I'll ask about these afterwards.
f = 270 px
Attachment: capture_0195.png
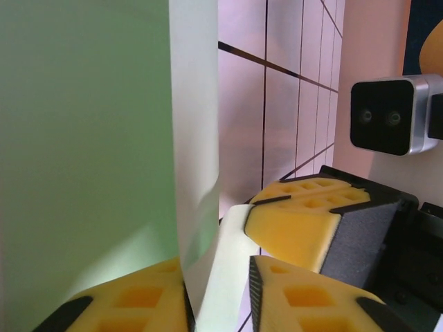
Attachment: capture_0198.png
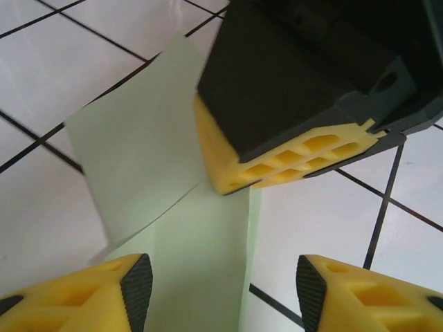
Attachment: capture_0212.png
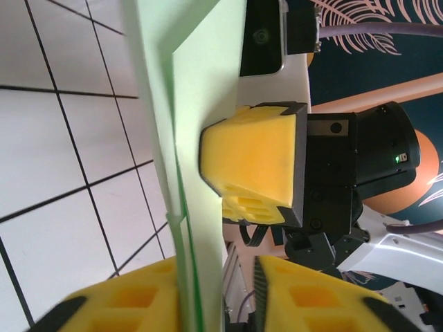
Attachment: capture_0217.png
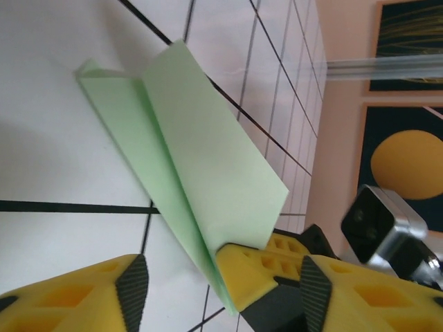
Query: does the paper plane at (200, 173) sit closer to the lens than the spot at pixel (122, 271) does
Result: no
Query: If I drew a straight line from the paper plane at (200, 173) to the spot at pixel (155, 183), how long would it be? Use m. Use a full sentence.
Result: The distance separating the paper plane at (200, 173) and the spot at pixel (155, 183) is roughly 0.034 m.
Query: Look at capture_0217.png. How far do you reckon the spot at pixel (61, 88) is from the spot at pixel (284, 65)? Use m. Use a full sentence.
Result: distance from the spot at pixel (61, 88) to the spot at pixel (284, 65) is roughly 0.324 m
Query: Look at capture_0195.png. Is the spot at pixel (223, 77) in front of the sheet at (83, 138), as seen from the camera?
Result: no
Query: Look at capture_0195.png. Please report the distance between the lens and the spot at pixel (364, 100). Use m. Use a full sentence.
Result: The distance from the camera to the spot at pixel (364, 100) is 0.152 m.
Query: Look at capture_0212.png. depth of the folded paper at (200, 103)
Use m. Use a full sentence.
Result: From where the picture was taken, the folded paper at (200, 103) is about 0.080 m away.
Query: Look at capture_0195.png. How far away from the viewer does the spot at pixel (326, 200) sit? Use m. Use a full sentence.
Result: From the look of it, the spot at pixel (326, 200) is 0.133 m from the camera.
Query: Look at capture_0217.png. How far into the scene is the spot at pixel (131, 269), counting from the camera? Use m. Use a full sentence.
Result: Looking through the camera, the spot at pixel (131, 269) is about 0.082 m away.
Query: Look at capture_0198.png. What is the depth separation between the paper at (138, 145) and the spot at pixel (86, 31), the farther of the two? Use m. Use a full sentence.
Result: The range offset of the spot at pixel (86, 31) beyond the paper at (138, 145) is 0.052 m.
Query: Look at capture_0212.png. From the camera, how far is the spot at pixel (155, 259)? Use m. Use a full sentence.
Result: The distance from the camera to the spot at pixel (155, 259) comes out to 0.380 m.
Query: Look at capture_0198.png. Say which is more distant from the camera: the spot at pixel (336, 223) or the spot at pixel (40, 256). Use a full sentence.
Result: When the spot at pixel (336, 223) and the spot at pixel (40, 256) are compared by camera distance, the farther is the spot at pixel (336, 223).
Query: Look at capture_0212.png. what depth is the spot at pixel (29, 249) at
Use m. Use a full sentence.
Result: The spot at pixel (29, 249) lies at roughly 0.213 m from the camera.
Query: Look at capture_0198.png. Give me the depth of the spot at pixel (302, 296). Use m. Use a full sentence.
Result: The z-distance from the camera to the spot at pixel (302, 296) is 0.089 m.
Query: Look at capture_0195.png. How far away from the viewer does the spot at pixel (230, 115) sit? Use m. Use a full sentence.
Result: The distance between the lens and the spot at pixel (230, 115) is 0.165 m.
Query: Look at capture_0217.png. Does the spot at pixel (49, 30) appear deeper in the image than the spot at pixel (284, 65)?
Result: no
